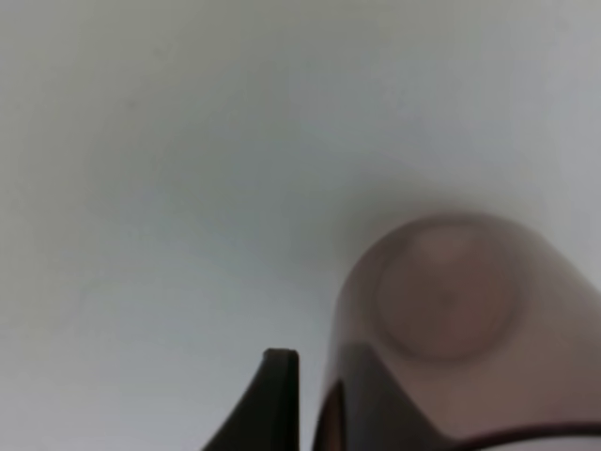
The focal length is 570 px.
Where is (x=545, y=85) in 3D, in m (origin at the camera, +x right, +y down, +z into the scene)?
(0.062, -0.035, 0.146)

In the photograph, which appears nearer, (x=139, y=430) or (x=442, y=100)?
(x=442, y=100)

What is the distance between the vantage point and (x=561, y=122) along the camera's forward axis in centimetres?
14.9

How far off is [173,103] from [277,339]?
7.4 cm

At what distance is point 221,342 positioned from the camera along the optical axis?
170 millimetres

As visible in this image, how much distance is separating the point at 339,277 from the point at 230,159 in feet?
0.150

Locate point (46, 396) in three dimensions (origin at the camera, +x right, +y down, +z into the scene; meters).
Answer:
(-0.077, 0.053, 0.175)

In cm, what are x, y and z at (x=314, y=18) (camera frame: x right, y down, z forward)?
(0.3, -5.0, 14.1)

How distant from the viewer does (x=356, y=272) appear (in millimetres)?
164

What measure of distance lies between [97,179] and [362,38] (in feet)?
0.257

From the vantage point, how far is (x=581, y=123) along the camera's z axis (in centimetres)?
14.9

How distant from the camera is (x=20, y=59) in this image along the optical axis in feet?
0.471

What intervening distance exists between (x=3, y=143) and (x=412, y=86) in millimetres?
107

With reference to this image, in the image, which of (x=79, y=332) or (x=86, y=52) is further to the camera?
(x=79, y=332)

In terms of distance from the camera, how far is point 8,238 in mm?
159

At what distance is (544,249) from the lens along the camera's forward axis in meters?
0.162

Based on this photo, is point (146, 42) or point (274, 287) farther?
point (274, 287)

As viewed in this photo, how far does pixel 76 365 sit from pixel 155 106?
82 mm

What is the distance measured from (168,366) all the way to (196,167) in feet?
0.204

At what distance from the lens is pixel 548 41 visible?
14.3 centimetres

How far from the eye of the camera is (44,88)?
0.146 meters
